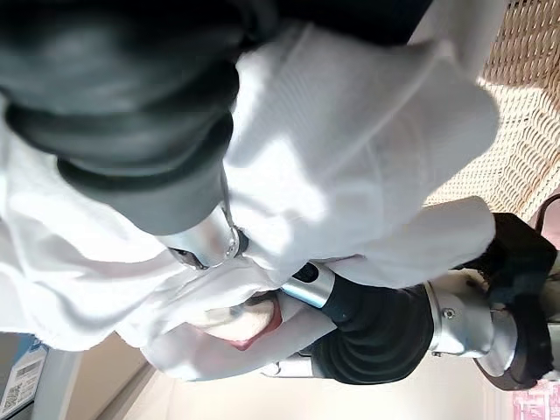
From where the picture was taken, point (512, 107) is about 12.0 in away.
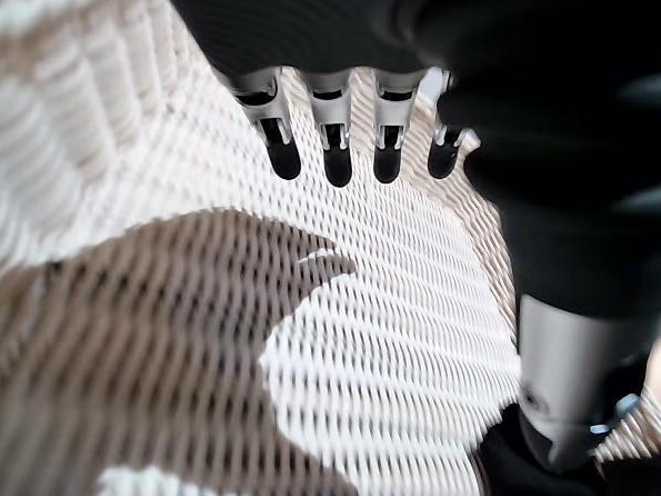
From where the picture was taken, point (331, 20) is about 2.5 in away.
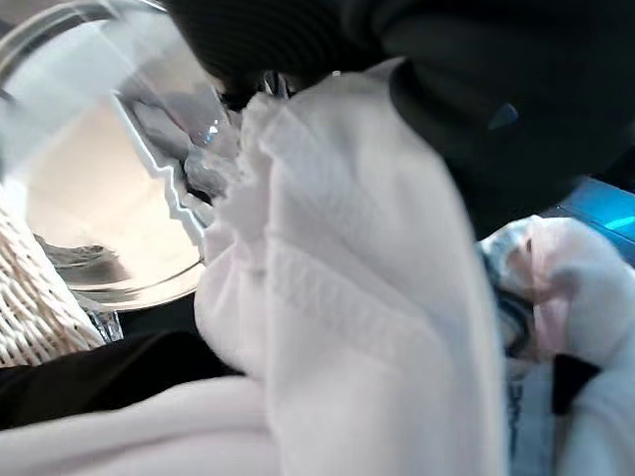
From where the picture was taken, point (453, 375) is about 2.3 in away.
